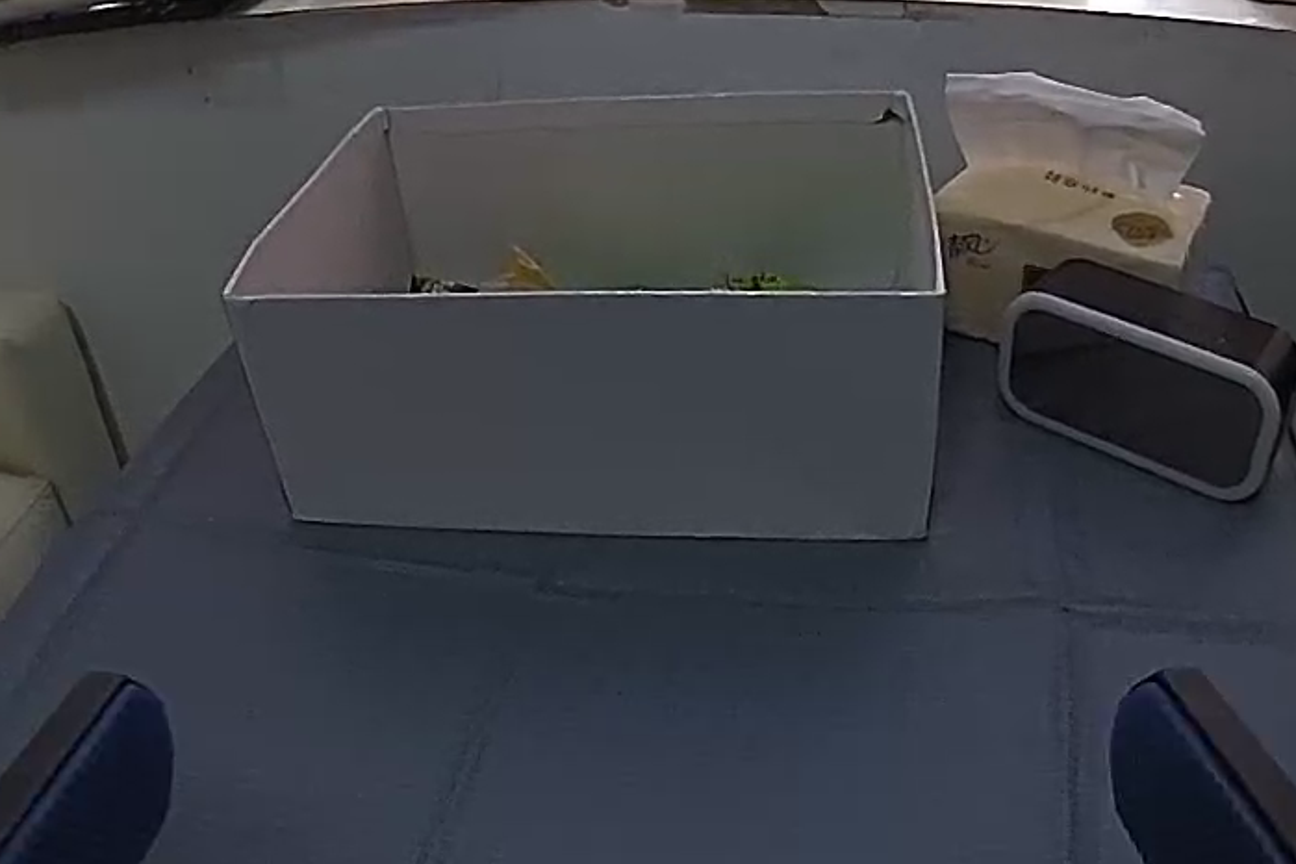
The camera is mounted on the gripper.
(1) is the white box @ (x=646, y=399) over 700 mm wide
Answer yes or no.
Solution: no
